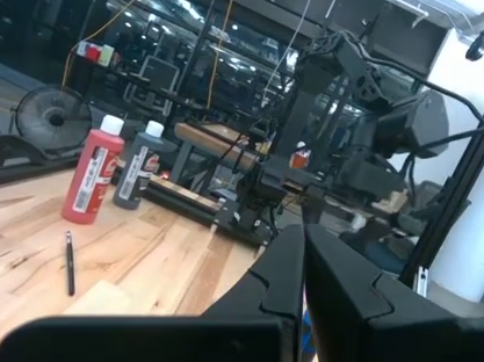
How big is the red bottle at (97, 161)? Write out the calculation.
Actual size ≈ 16.7 cm
Opposite edges: (74, 222), (114, 117)
Size in the image = sqrt((114 - 74)^2 + (222 - 117)^2) = 112 px
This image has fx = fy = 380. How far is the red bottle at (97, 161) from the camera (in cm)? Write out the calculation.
Distance from the camera = focal length * actual size / size in the image = 380 * 16.7 / 112 = 56.7 cm
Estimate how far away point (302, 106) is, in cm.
73.1
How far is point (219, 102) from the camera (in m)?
4.179
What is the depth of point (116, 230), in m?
0.590
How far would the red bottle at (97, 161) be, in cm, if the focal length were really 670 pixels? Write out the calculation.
Distance from the camera = focal length * actual size / size in the image = 670 * 16.7 / 112 = 99.9 cm
